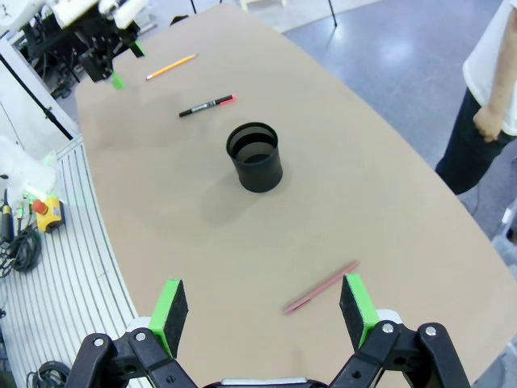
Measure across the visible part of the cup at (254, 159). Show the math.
Actual span ≈ 12.0 cm
Opposite edges: (249, 123), (259, 191)
Span in the image = sqrt((259 - 249)^2 + (191 - 123)^2) = 69 px
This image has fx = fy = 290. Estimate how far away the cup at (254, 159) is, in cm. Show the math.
Depth = focal length * actual span / span in the image = 290 * 12.0 / 69 = 50.4 cm
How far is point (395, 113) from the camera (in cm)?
170.7
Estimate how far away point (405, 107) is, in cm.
172.1
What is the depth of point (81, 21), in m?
0.326
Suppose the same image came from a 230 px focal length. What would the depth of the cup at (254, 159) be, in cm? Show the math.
Depth = focal length * actual span / span in the image = 230 * 12.0 / 69 = 40.0 cm
